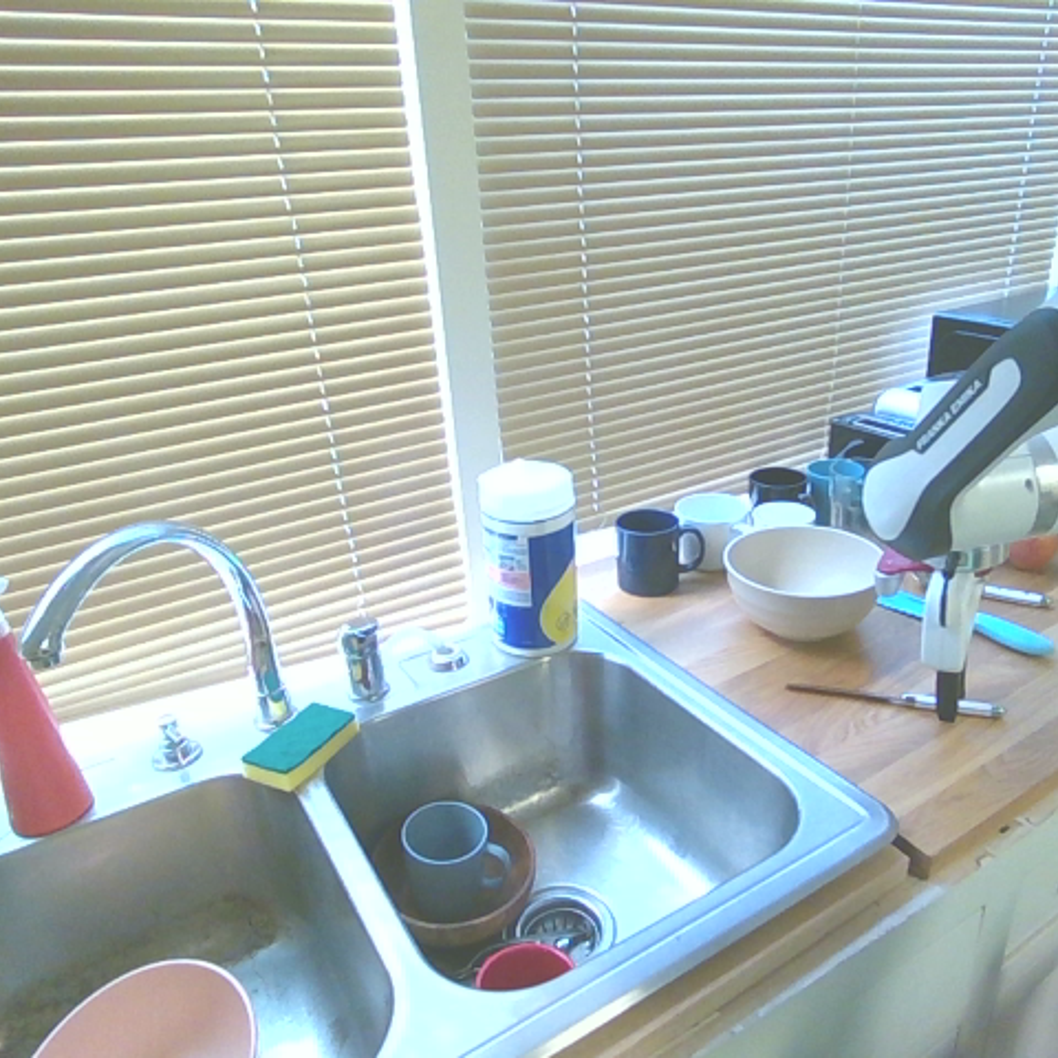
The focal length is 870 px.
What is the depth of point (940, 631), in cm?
77.1
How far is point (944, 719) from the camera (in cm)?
87.1
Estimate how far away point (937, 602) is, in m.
0.769
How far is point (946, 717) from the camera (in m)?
0.869
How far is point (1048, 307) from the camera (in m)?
0.547
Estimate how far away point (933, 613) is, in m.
0.771
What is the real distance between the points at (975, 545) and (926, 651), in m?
0.130
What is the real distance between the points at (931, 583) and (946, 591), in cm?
3.1
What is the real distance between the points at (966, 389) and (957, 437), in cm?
3.5
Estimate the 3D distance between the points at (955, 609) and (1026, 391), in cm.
26.9
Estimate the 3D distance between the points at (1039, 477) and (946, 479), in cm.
9.9
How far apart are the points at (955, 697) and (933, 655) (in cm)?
10.3
